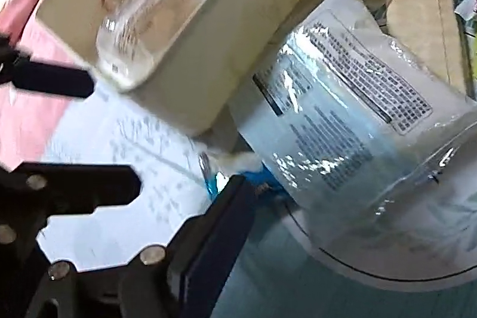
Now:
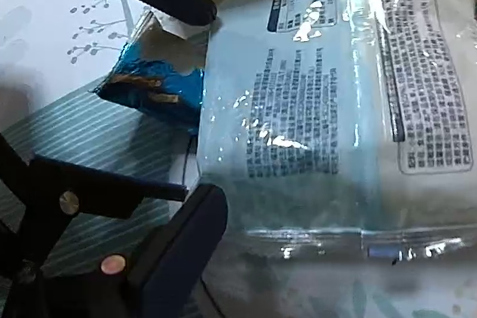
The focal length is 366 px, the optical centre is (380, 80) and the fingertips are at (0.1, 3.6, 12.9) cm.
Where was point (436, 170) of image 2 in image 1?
[417, 123]
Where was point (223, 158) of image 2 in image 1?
[314, 191]
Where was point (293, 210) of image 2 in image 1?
[363, 191]
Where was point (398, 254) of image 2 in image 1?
[429, 176]
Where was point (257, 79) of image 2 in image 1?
[298, 143]
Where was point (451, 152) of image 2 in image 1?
[417, 110]
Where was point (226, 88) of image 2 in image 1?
[286, 160]
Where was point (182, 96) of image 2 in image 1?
[268, 181]
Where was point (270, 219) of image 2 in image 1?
[356, 204]
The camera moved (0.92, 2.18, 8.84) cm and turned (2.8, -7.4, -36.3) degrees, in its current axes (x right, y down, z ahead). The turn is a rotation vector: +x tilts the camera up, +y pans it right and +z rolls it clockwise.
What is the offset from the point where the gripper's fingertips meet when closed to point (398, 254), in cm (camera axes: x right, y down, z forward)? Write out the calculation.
Same point in image 1: (429, 176)
Lens distortion: too large to triangulate
Depth by eye ≈ 13.5 cm
Right of the camera ≈ 0.7 cm
Down from the camera ≈ 7.0 cm
From the fingertips = (right, down, depth) − fingertips = (0.7, 7.0, 13.5) − (0.1, 3.6, 12.9) = (0.6, 3.4, 0.6) cm
Between the fingers? no
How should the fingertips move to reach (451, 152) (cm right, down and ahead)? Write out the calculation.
Same point in image 1: (417, 110)
Lens distortion: too large to triangulate
Depth by eye ≈ 11.6 cm
Right of the camera = (x − centre x) × depth ÷ focal length = (451 − 380) × 11.6 ÷ 366 = 2.3 cm
Down from the camera = (y − centre y) × depth ÷ focal length = (152 − 80) × 11.6 ÷ 366 = 2.3 cm
From the fingertips = (right, down, depth) − fingertips = (2.3, 2.3, 11.6) − (0.1, 3.6, 12.9) = (2.2, -1.3, -1.3) cm
Between the fingers? maybe
